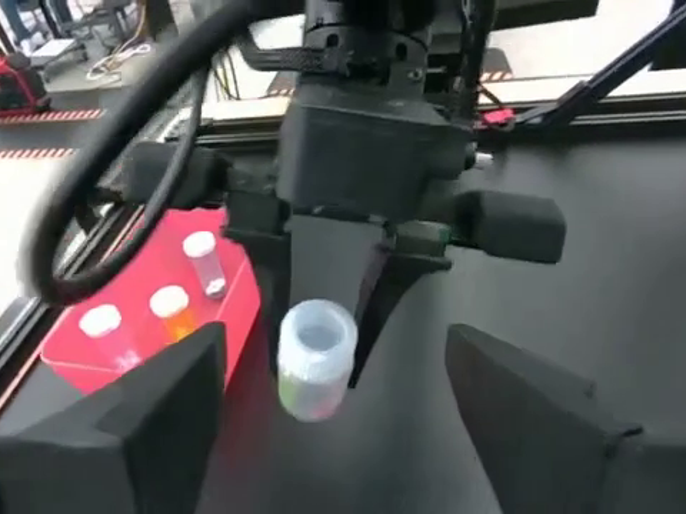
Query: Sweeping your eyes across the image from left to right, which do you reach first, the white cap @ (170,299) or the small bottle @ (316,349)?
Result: the white cap
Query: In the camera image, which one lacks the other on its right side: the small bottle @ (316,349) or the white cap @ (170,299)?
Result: the small bottle
